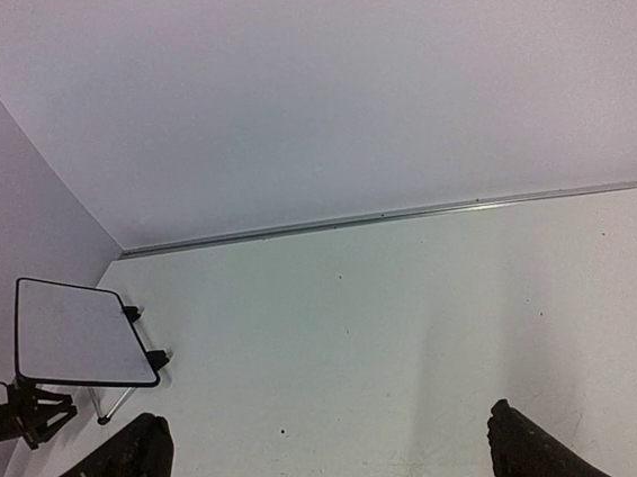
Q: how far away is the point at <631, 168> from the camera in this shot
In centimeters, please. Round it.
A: 43 centimeters
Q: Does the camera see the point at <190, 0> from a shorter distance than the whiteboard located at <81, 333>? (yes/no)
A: yes
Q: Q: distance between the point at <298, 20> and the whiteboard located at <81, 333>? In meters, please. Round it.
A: 0.55 meters
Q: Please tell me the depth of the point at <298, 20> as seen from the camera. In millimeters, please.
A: 419 millimeters
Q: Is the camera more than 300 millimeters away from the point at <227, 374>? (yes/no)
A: yes
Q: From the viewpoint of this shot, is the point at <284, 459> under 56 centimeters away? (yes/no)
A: yes
